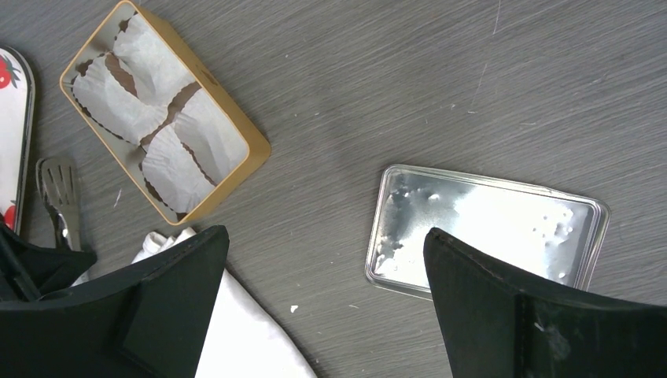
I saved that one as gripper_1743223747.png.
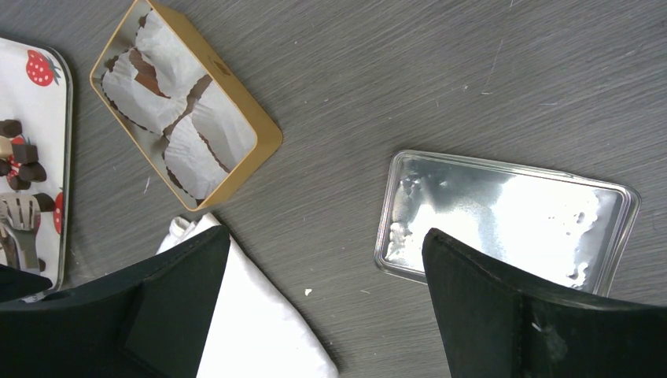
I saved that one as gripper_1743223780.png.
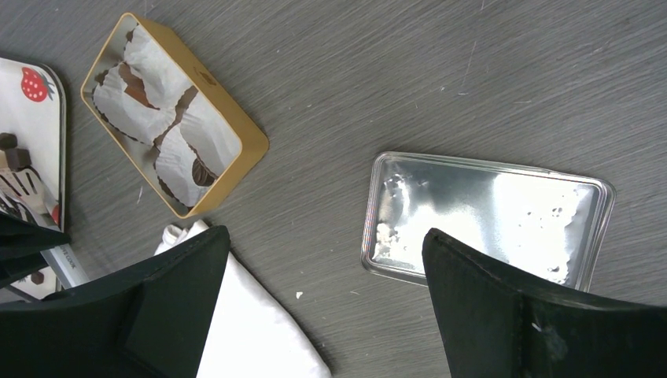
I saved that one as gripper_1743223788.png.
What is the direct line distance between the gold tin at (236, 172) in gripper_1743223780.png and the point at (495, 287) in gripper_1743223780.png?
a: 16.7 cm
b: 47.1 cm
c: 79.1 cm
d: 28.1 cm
d
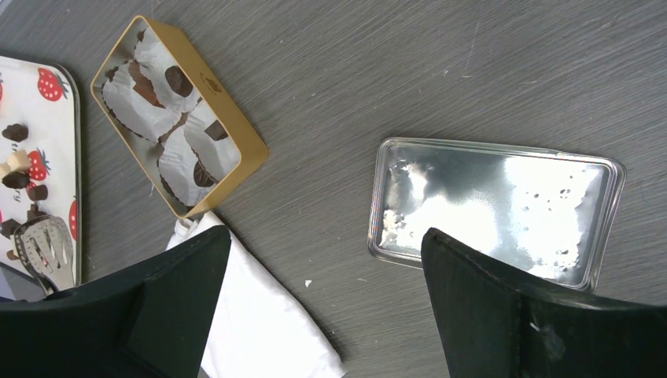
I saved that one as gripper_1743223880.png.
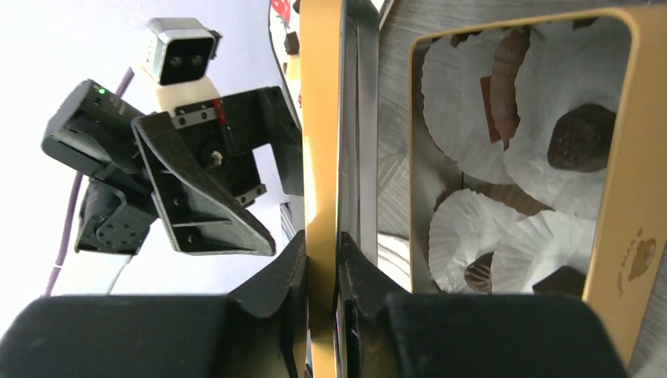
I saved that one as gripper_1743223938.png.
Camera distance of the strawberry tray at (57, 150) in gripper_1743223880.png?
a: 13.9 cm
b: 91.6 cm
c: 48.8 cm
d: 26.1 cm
c
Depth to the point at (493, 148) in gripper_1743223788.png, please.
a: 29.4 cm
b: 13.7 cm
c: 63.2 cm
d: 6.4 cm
a
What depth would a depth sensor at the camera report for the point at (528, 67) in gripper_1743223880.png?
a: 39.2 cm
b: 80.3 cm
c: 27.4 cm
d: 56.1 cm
c
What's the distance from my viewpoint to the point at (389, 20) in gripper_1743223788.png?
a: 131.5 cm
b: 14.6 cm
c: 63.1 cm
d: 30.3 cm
d
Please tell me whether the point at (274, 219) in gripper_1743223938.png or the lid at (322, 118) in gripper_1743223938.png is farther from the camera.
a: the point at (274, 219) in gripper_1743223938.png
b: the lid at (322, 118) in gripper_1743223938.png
a
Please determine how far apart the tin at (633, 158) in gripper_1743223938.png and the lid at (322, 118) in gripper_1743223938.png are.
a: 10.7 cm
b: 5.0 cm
a
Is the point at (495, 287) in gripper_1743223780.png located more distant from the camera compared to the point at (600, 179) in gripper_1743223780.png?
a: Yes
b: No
b
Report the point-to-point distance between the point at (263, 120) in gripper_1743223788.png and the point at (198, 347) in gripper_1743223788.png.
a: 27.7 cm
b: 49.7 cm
a
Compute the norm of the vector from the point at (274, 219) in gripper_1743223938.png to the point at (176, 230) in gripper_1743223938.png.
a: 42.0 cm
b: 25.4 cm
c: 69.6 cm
c
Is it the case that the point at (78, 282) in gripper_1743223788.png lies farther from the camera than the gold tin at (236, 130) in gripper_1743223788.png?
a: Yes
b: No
a
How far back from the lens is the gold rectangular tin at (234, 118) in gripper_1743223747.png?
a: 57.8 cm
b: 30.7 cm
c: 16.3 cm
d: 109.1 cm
b
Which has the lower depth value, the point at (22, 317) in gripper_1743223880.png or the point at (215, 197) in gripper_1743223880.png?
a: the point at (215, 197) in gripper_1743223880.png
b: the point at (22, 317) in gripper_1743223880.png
b
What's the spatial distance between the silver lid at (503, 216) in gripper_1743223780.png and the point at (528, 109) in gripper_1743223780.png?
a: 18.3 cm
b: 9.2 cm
b
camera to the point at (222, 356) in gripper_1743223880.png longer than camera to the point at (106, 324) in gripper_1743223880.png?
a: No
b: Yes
b
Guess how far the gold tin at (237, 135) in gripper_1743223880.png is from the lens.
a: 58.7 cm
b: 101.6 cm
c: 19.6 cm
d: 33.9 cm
d
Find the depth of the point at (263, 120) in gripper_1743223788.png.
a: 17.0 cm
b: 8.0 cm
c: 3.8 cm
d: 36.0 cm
d
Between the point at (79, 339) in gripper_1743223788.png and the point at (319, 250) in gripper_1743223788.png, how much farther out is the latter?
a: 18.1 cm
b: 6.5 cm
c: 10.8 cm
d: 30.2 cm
d
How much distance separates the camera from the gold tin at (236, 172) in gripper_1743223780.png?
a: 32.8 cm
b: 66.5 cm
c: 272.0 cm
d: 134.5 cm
a
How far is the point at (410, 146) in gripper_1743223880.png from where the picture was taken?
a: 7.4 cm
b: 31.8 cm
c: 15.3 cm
b
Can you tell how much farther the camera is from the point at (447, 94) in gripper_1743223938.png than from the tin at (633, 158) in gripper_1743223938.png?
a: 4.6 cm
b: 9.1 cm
b
